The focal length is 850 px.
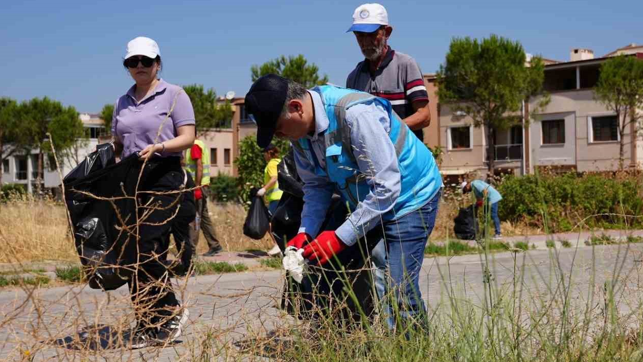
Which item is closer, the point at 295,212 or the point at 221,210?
the point at 295,212

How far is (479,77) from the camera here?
50.7m

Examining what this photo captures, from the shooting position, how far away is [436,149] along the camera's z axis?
26032mm

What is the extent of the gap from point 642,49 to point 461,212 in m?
47.0

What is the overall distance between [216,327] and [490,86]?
1915 inches

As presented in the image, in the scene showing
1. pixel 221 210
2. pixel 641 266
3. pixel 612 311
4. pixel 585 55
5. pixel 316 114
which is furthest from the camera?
pixel 585 55

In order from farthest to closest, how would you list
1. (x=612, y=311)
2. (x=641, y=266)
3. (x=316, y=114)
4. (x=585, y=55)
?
(x=585, y=55)
(x=641, y=266)
(x=316, y=114)
(x=612, y=311)

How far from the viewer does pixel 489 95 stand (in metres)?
50.8

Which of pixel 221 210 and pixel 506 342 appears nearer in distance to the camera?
pixel 506 342

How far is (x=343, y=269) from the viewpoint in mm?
3194

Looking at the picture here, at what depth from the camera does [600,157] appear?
5487cm

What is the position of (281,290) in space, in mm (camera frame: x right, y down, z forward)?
(-158, 440, 3429)

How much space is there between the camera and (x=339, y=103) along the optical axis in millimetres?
3750

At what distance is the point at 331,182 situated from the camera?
13.8 feet

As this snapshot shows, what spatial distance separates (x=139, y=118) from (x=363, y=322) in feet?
9.83

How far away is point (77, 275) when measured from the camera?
8.58 metres

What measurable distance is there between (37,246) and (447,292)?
9404 millimetres

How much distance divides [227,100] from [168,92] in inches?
2765

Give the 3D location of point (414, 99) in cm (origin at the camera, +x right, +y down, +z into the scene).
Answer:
(60, -53, 548)

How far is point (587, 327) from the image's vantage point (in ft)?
10.1

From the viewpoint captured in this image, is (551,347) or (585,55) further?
(585,55)

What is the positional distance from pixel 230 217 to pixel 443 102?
3750cm

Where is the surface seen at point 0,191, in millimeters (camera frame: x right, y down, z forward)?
(-5320, 182, 14347)
